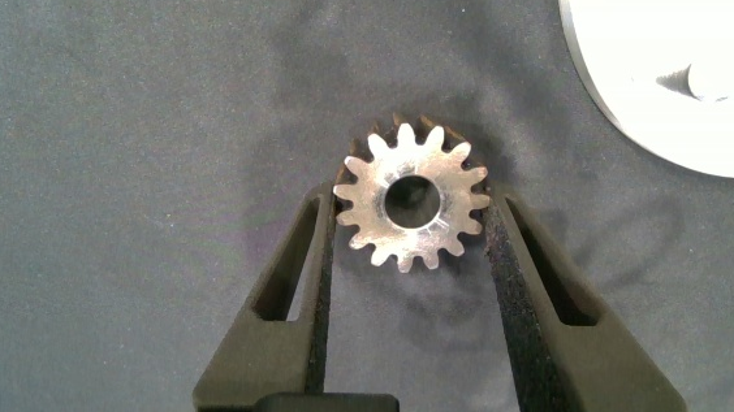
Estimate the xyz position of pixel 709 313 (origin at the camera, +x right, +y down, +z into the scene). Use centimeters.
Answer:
(13.2, 4.2, 15.8)

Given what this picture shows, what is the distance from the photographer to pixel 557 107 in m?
0.13

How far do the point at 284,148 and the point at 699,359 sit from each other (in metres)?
0.18

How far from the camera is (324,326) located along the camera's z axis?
0.09 m

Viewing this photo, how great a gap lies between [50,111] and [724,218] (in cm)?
22.2

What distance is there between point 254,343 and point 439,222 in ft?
0.22

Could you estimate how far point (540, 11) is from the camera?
11.9 cm

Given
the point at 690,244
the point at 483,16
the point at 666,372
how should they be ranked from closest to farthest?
the point at 483,16
the point at 690,244
the point at 666,372

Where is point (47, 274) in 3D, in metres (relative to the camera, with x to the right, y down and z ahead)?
(-0.110, 0.024, 0.146)

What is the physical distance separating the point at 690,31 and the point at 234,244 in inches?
5.89

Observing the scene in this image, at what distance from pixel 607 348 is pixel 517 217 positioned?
4.3 cm

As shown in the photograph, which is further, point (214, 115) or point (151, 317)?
point (151, 317)

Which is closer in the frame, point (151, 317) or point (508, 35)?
point (508, 35)

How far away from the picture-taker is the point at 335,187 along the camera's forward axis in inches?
4.76

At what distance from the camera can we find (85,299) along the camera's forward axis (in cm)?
14.9

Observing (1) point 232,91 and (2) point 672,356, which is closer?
(1) point 232,91

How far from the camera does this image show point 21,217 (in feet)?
0.45

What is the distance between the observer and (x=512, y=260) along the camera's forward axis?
0.10 meters

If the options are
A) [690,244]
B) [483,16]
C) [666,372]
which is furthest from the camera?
[666,372]

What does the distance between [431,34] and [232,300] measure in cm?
11.1

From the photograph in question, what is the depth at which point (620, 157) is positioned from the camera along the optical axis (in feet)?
0.44

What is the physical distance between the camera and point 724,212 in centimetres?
14.3

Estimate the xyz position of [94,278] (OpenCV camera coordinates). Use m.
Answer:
(-0.095, 0.025, 0.147)
